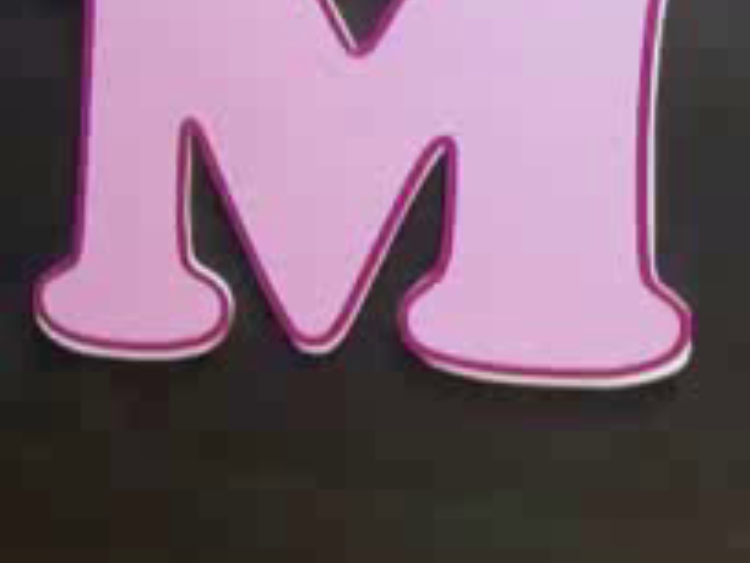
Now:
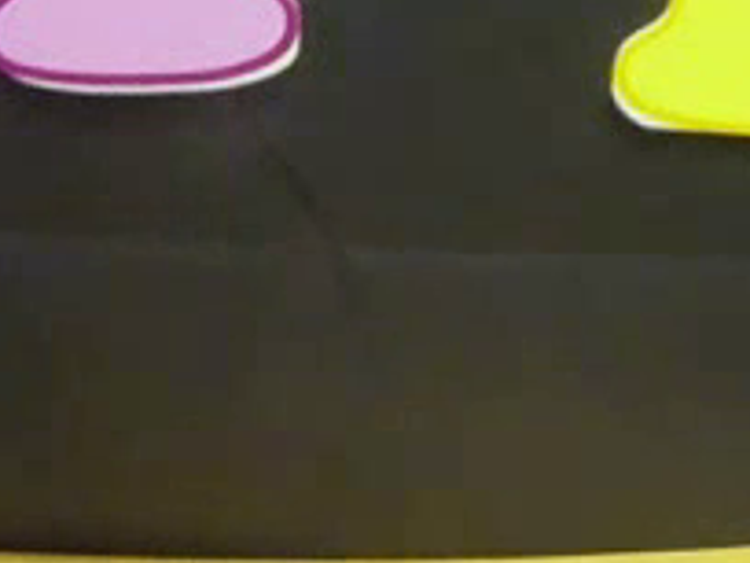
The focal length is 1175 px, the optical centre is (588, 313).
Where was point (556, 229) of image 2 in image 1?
out of view
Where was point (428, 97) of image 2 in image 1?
out of view
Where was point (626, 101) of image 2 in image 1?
out of view
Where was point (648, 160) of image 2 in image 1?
out of view
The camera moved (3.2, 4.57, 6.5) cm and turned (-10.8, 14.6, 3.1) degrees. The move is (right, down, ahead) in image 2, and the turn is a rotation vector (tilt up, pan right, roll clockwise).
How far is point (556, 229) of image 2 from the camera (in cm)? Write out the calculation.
Match in image 1: out of view, so can't triangulate
Estimated depth ≈ 58.9 cm
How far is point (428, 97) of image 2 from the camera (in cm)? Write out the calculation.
Match in image 1: out of view, so can't triangulate
Estimated depth ≈ 54.5 cm
